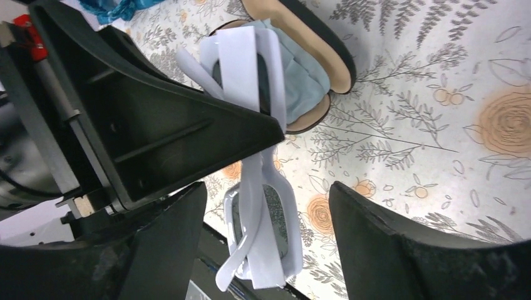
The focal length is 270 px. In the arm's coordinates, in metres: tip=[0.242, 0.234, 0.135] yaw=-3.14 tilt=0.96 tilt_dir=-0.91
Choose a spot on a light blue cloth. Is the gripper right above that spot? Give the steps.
Light blue cloth: at (307, 79)
Spot straight below the gripper: (266, 186)
Gap right in the picture ≈ -0.049 m, after correcting for the viewing angle (in raw pixels, the point is right of the landing spot)
Gap up in the picture ≈ 0.068 m
Picture right, in the arm's axes = (cos(yaw), sin(yaw)) = (cos(-3.14), sin(-3.14)) = (-1.000, -0.002)
Picture up, in the arm's axes = (-sin(yaw), cos(yaw)) = (0.002, -1.000)
Move = gap right · picture right + gap up · picture up = -0.049 · (-1.000, -0.002) + 0.068 · (0.002, -1.000) = (0.049, -0.068) m
Goal = tip + move = (0.242, 0.234) + (0.049, -0.068) = (0.291, 0.166) m
Length of the move = √(0.049² + (-0.068)²) = 0.084 m
Lined up (within 0.02 m)? 0.084 ≥ 0.02, so no
